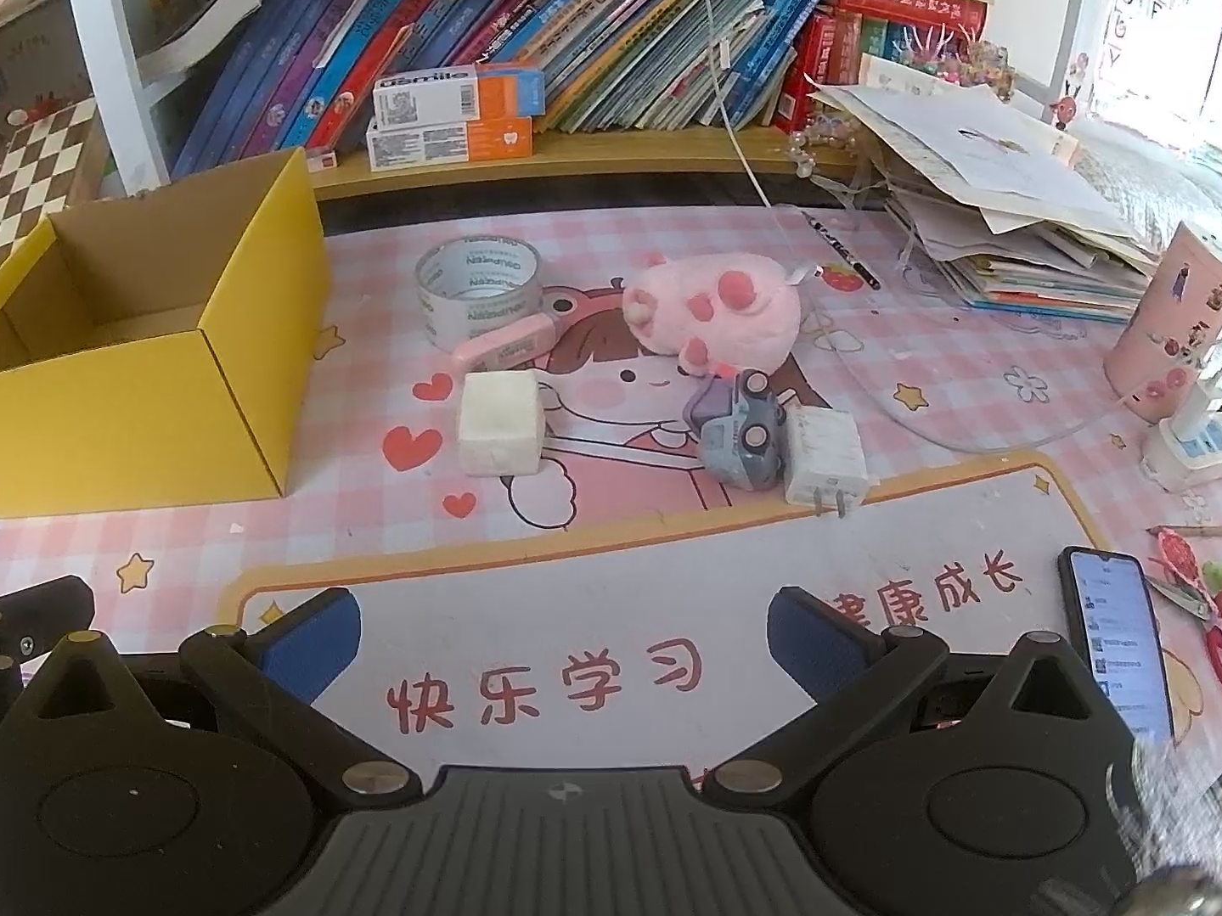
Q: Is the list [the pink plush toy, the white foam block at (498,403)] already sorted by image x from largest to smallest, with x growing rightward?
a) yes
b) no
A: a) yes
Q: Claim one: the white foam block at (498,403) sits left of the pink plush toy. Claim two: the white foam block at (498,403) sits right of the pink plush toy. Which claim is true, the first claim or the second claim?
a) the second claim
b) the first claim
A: b) the first claim
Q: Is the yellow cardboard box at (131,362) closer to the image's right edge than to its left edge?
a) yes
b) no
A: b) no
